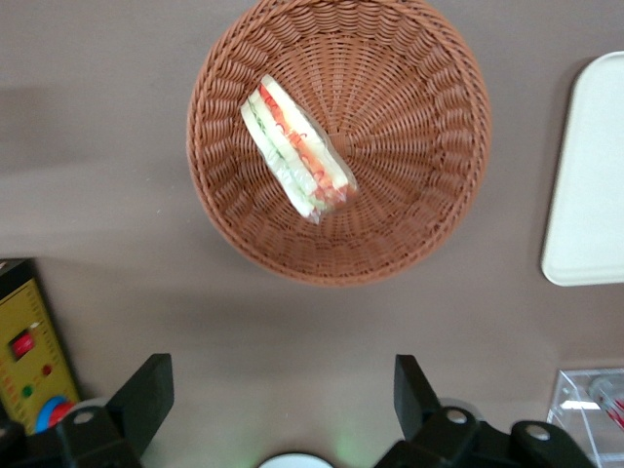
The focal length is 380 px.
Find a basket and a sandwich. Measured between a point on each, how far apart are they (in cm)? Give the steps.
Basket: pixel (420, 195), depth ≈ 42.4 cm
Sandwich: pixel (295, 152), depth ≈ 32.1 cm
Offset across the image ≈ 13.7 cm
Depth offset = 42.4 - 32.1 = 10.3 cm
Distance = sqrt(offset across the image^2 + depth offset^2) = sqrt(13.7^2 + 10.3^2) = 17.1 cm
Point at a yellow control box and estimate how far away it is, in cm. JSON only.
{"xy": [30, 361], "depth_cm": 45.2}
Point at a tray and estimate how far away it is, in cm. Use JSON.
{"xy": [589, 185], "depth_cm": 43.3}
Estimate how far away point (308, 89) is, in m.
0.381
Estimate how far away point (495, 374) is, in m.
0.543
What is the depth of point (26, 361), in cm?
44.7
